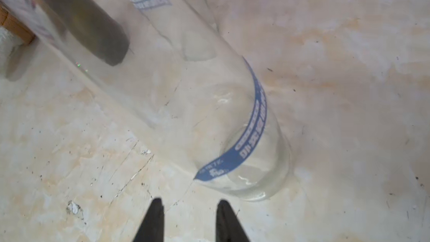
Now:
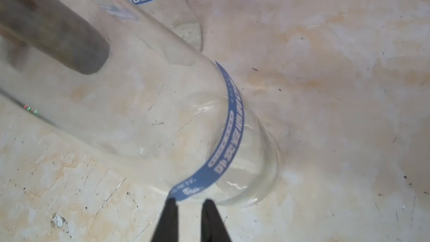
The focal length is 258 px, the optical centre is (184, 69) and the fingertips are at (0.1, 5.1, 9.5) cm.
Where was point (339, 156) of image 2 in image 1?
[351, 155]
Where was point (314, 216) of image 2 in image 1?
[325, 212]
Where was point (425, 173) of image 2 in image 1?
out of view
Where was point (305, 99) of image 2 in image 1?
[319, 100]
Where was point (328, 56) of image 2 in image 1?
[343, 59]
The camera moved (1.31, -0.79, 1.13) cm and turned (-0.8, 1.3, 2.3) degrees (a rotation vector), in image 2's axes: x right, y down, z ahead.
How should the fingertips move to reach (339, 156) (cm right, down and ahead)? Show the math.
In image 1: (351, 155)
Lens distortion: small
Without the rotation = (351, 155) rotated by (0.8, -1.3, -2.3) degrees = (345, 143)
Parallax in y = 143 − 156 = -13 px
Pixels from centre = 143 − 69 = 74 px
Depth = (focal length × move down − pixels from centre × move ahead) / parallax = (258 × (-0.79) − 74 × 1.13) / (-13) = (-203.82 − 83.62) / (-13) = -287.44 / (-13) = 22.1 cm
Right of the camera ≈ 13.2 cm
Down from the camera ≈ 7.0 cm
Offset = (right, down, depth) − fingertips = (13.2, 7.0, 22.1) − (0.1, 5.1, 9.5) = (13.1, 1.9, 12.6) cm
Between the fingers? no
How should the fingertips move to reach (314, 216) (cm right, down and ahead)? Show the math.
In image 1: (325, 212)
Lens distortion: small
Without the rotation = (325, 212) rotated by (0.8, -1.3, -2.3) degrees = (322, 200)
Parallax in y = 200 − 216 = -16 px
Pixels from centre = 200 − 69 = 131 px
Depth = (focal length × move down − pixels from centre × move ahead) / parallax = (258 × (-0.79) − 131 × 1.13) / (-16) = (-203.82 − 148.03) / (-16) = -351.85 / (-16) = 22.0 cm
Right of the camera ≈ 11.1 cm
Down from the camera ≈ 11.7 cm
Offset = (right, down, depth) − fingertips = (11.1, 11.7, 22.0) − (0.1, 5.1, 9.5) = (11.0, 6.6, 12.5) cm
Between the fingers? no
